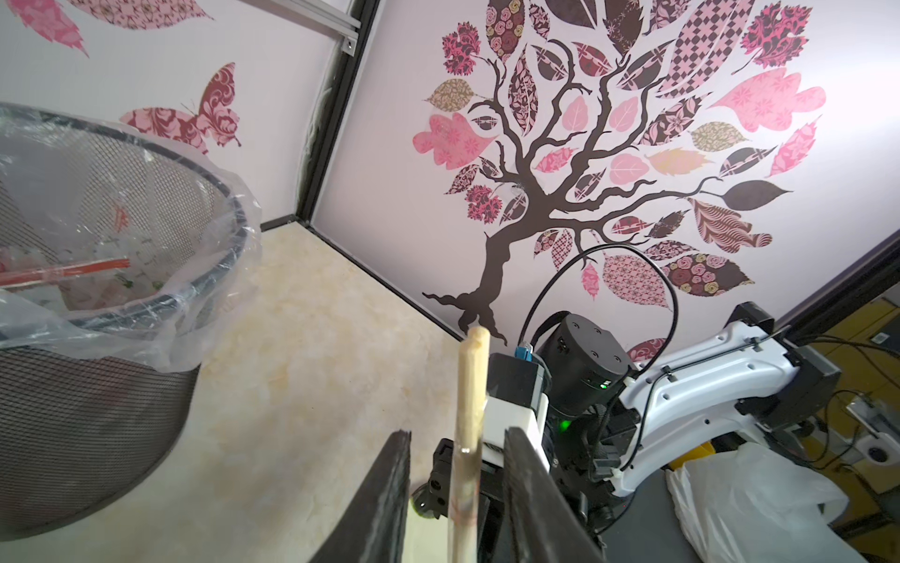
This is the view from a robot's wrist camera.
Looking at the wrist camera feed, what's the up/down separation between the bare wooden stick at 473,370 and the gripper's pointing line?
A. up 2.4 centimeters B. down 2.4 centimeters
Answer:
A.
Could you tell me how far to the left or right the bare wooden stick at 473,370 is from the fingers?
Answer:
right 0.6 centimeters
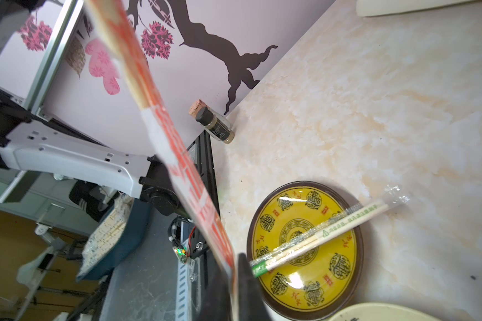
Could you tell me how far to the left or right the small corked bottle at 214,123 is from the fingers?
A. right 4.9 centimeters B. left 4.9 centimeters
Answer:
B.
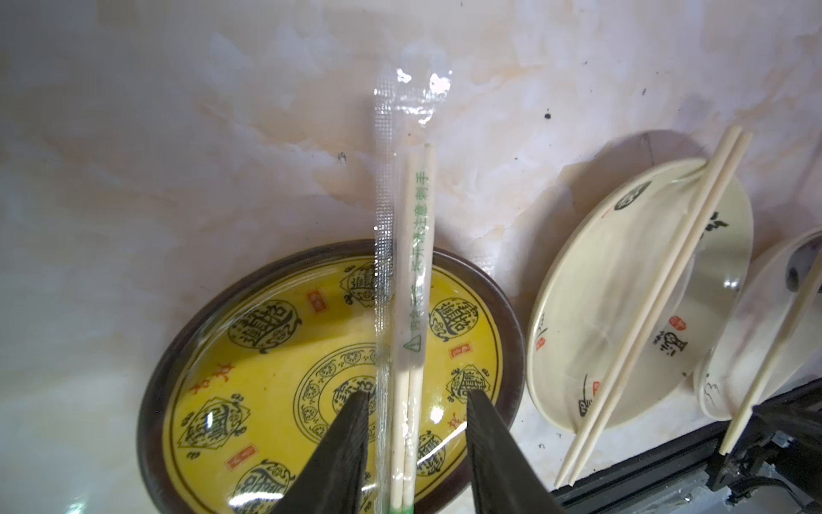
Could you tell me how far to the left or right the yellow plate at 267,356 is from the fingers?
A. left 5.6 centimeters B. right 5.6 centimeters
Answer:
A.
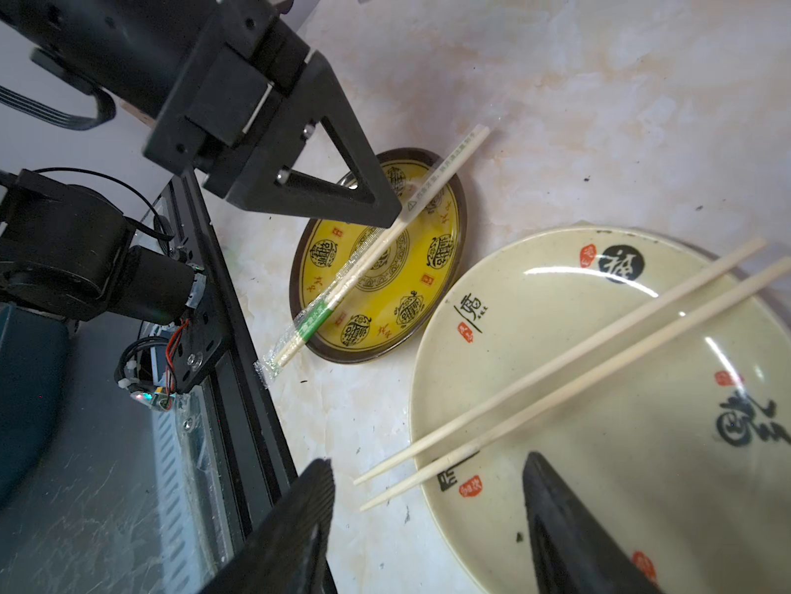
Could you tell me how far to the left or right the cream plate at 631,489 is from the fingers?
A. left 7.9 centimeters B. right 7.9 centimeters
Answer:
B.
